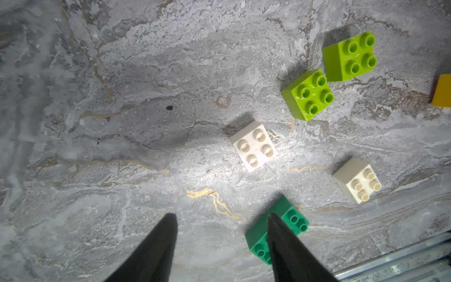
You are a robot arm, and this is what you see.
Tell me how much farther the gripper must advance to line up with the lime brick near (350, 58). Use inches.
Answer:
3.5in.
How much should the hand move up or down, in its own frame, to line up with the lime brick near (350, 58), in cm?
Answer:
Up: 8.2cm.
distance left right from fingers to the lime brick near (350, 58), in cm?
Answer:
Right: 11.1cm.
